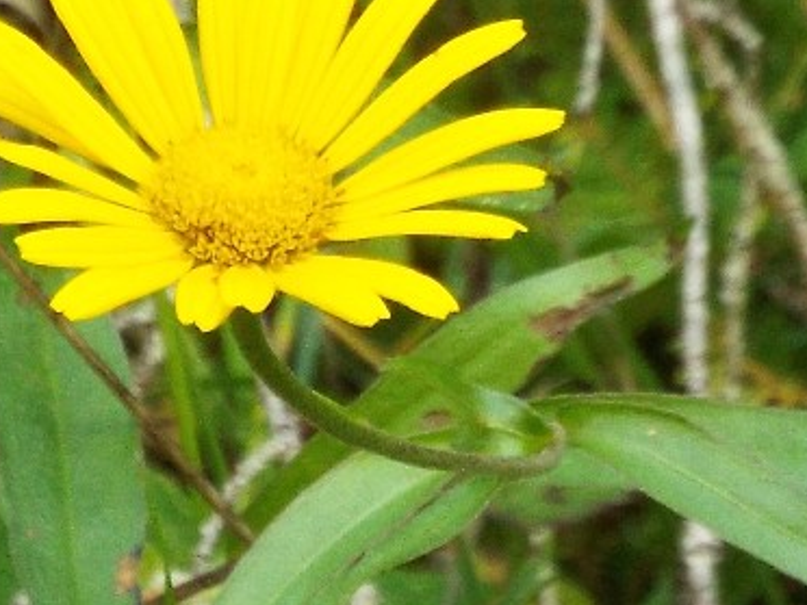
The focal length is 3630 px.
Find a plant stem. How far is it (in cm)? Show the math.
Pixel: (363, 428)
Endpoints: (226, 332), (545, 473)
Apparent size = √((545 - 226)² + (473 - 332)²) = 349 px
Physical size ≈ 2.7 cm
Distance from the camera = focal length · physical size / apparent size = 3630 · 2.7 / 349 = 28.1 cm
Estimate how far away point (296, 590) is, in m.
0.29
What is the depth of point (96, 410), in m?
0.30
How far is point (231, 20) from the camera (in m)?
0.30
